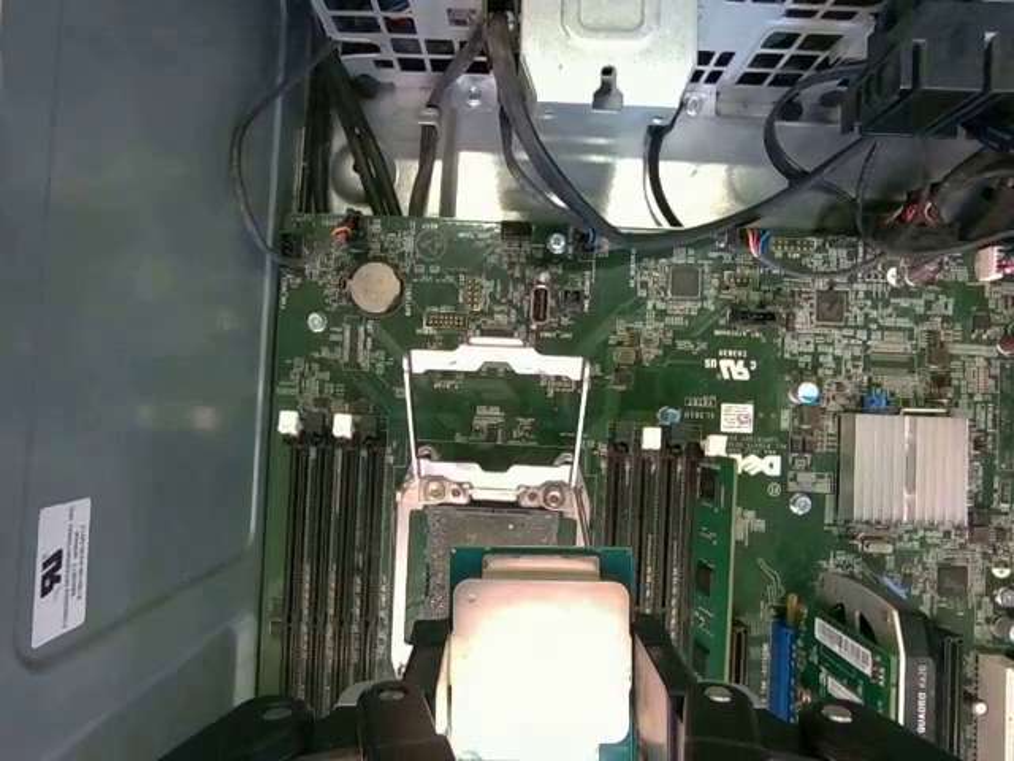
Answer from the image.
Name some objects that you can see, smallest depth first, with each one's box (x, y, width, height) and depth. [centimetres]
- black cable: [486, 14, 381, 238]; 18.8 cm
- black cable: [230, 41, 106, 227]; 21.3 cm
- silver heatsink: [838, 414, 132, 112]; 23.3 cm
- black cable: [764, 63, 101, 151]; 23.8 cm
- black cable: [409, 24, 76, 193]; 24.1 cm
- black memory slot: [665, 450, 35, 197]; 24.2 cm
- black memory slot: [653, 447, 30, 174]; 24.2 cm
- black memory slot: [602, 444, 29, 103]; 24.3 cm
- black memory slot: [631, 450, 27, 162]; 24.3 cm
- black memory slot: [306, 442, 31, 273]; 24.4 cm
- black memory slot: [282, 441, 32, 253]; 24.6 cm
- black memory slot: [331, 446, 30, 248]; 24.6 cm
- black memory slot: [356, 441, 29, 239]; 24.7 cm
- green computer motherboard: [260, 216, 754, 539]; 24.8 cm
- black cable: [646, 105, 37, 123]; 25.8 cm
- black cable: [325, 55, 76, 161]; 26.4 cm

